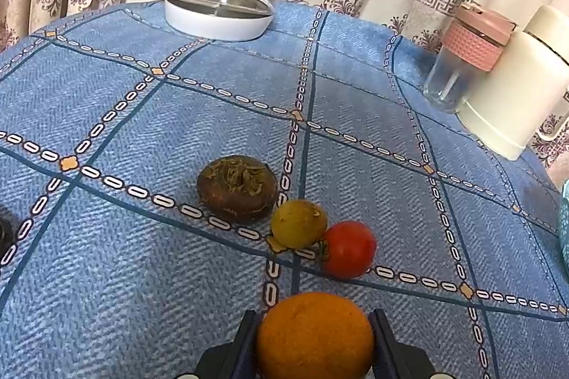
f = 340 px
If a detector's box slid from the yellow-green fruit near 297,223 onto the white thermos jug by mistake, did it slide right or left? right
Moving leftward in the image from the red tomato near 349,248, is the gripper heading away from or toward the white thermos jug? away from
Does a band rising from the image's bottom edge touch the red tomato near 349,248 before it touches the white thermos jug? yes
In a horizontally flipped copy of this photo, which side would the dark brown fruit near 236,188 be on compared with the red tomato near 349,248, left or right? right
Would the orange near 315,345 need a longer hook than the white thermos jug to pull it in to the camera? no
